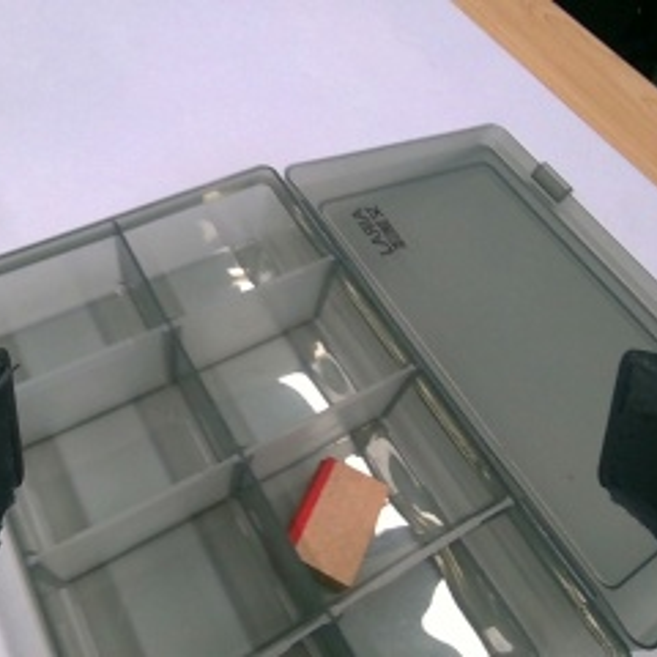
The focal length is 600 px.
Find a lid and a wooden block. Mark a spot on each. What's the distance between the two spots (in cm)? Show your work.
Lid: at (521, 302), depth ~ 24.6 cm
Wooden block: at (332, 529), depth ~ 18.6 cm
Gap across the image ~ 11.4 cm
Depth gap = 24.6 - 18.6 = 6.0 cm
Total distance = sqrt(gap across the image**2 + depth gap**2) = sqrt(11.4**2 + 6.0**2) = 12.9 cm
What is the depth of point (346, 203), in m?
0.25
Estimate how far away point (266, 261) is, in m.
0.25
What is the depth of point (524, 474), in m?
0.21
